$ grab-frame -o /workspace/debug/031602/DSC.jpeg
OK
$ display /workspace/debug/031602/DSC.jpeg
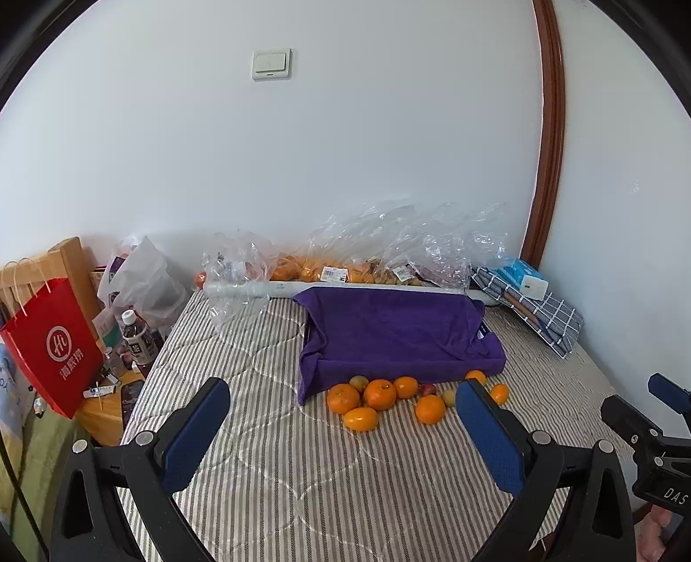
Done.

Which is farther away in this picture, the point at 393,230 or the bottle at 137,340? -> point at 393,230
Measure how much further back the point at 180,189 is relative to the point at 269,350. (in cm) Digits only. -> 14.6
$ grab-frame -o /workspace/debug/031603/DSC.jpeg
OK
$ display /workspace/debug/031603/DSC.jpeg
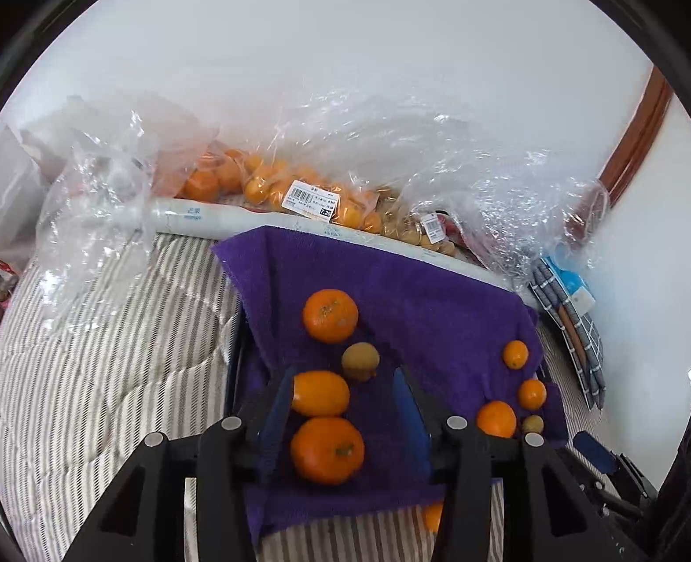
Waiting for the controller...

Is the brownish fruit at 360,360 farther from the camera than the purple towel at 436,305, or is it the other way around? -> purple towel
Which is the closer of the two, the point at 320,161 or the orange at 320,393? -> orange at 320,393
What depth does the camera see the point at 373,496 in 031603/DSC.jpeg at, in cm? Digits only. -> 11.4
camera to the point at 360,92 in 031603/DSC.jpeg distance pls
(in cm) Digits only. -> 27.2
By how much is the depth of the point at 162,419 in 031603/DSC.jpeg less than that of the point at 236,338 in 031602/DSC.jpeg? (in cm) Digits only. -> 30.7
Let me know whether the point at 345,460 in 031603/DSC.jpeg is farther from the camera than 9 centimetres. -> yes
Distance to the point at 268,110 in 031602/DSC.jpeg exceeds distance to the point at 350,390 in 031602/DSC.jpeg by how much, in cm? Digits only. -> 19.2
